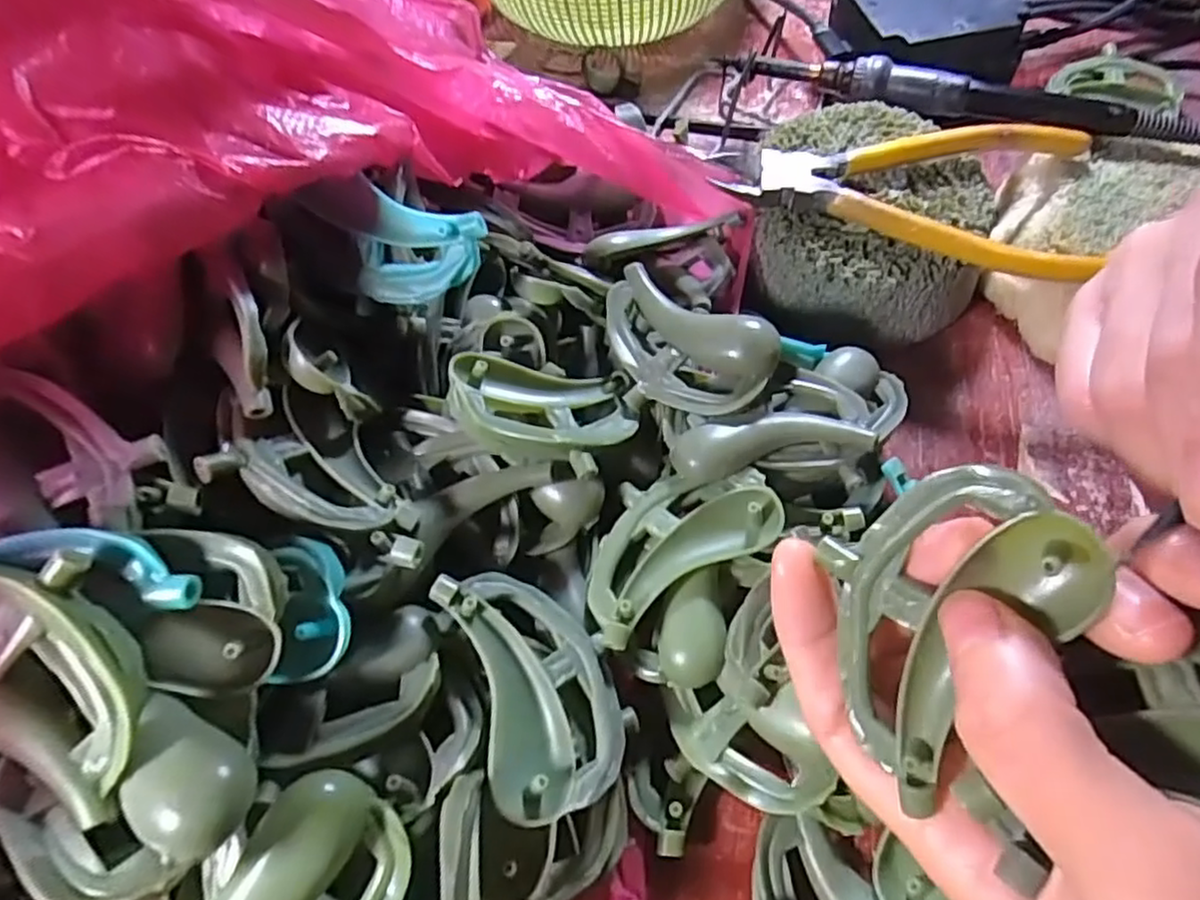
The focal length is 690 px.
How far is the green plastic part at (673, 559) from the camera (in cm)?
21.9
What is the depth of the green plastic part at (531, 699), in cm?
19.2
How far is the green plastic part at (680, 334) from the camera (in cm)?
23.7
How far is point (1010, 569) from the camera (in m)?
0.132
